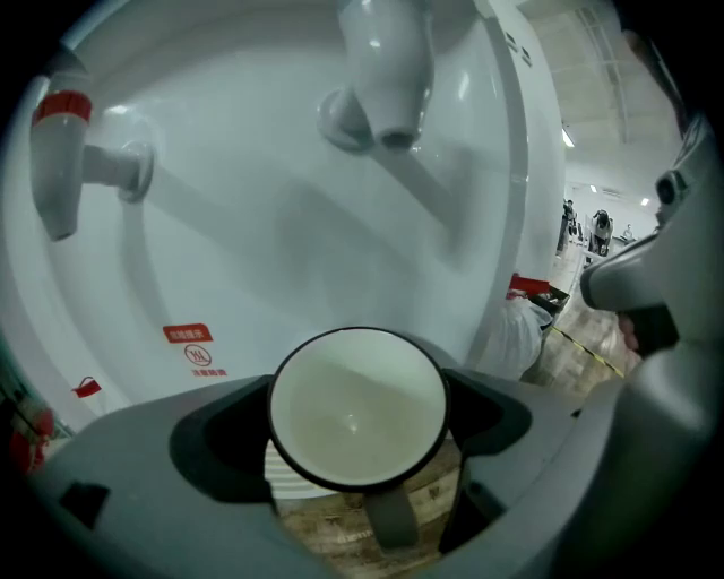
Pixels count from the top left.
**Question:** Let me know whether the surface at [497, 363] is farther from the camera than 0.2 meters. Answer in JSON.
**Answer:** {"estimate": true}

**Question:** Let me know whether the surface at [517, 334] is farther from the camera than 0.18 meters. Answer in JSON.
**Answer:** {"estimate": true}

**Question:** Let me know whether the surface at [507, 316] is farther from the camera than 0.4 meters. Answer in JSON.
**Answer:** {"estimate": false}

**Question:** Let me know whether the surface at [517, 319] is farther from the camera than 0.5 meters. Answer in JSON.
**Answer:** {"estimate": false}

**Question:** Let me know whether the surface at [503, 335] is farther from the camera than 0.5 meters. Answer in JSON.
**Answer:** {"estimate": false}

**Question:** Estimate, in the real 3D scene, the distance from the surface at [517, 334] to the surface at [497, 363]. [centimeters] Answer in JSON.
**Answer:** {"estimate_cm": 7}

